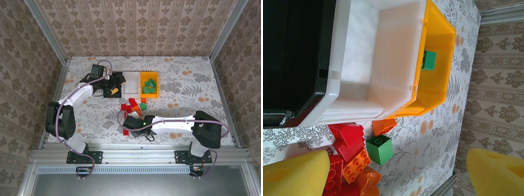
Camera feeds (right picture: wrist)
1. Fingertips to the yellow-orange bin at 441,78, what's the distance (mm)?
246 millimeters
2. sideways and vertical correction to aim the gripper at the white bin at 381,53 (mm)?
Left by 23 millimeters, up by 27 millimeters
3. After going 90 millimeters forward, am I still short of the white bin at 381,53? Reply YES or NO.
YES
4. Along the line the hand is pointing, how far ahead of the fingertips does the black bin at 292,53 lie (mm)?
90 millimeters
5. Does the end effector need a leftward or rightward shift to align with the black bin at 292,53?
Left
